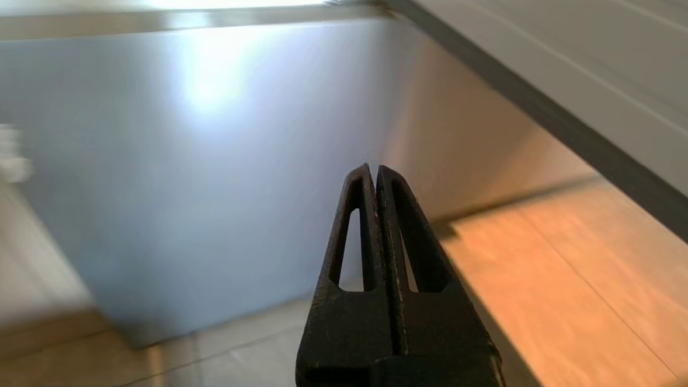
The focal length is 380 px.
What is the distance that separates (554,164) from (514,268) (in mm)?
428

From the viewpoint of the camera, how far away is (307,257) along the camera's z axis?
96.6 cm

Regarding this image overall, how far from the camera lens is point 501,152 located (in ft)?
3.73

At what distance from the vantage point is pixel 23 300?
77.1 cm

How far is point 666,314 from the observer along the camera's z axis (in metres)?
1.22

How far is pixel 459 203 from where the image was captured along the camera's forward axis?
4.132 ft

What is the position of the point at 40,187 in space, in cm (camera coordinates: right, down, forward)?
(-43.4, -0.8, 52.9)

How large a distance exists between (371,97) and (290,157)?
18.4cm

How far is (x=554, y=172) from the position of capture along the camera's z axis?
1435 mm

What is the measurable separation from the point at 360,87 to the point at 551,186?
1.21m

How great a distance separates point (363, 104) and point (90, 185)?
1.513 feet

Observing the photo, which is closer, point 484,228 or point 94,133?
point 94,133

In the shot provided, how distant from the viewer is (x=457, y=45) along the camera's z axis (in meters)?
0.43

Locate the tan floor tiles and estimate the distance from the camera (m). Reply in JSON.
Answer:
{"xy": [551, 281], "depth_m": 1.244}

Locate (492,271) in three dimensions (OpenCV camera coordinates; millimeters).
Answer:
(487, 255, 1241)

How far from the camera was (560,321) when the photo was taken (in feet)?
3.78

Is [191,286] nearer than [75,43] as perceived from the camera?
No

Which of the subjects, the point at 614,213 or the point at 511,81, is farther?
the point at 614,213
